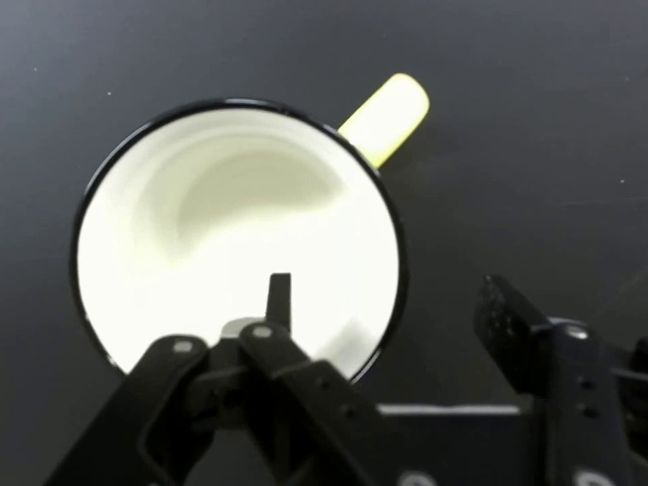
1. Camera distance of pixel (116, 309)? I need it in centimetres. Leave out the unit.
14.4
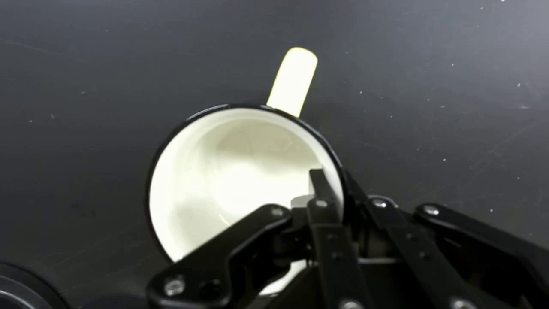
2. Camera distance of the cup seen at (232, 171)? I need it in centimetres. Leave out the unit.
20.1
